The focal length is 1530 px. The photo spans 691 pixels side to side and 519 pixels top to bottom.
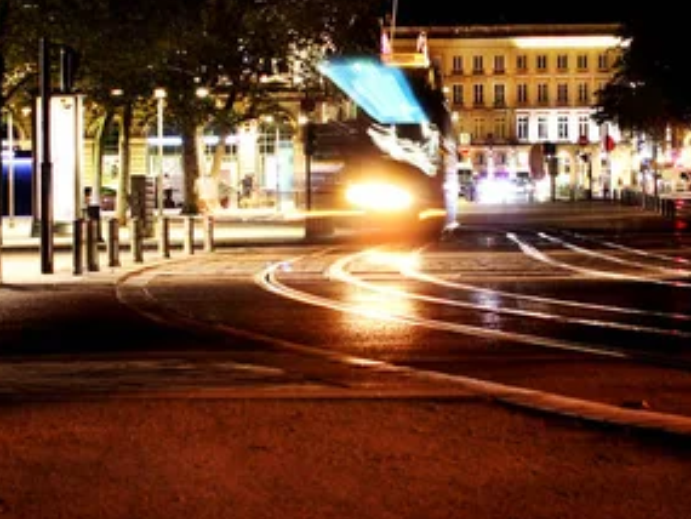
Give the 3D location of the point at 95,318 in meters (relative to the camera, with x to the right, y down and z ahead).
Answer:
(-2.81, 0.67, 17.36)

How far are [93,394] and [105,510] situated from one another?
373cm

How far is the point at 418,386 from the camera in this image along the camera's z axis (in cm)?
1046

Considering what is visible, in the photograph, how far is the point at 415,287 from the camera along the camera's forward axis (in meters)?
21.3

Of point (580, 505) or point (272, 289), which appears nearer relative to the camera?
point (580, 505)

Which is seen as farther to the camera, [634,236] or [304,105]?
[304,105]

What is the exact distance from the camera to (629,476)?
23.7 ft

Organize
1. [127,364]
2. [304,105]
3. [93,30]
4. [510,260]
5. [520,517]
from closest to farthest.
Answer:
[520,517] → [127,364] → [510,260] → [93,30] → [304,105]

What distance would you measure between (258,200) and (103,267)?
167 feet

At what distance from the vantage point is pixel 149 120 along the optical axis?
59.9 m

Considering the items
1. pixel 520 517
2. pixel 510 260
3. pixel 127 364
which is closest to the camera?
pixel 520 517

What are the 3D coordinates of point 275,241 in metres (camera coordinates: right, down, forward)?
(-1.79, -0.47, 39.12)

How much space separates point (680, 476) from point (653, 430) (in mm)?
1183

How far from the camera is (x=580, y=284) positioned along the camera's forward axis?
2143 cm

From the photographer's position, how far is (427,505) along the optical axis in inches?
261

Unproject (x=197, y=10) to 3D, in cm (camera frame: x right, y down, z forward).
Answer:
(-435, -732, 4499)

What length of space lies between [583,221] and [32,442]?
44692 mm

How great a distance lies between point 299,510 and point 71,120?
77.8 feet

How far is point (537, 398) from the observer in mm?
9562

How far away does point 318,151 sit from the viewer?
39611mm

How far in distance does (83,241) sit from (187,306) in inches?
296

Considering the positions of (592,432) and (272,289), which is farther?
(272,289)

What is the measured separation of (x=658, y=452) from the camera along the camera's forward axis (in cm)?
789
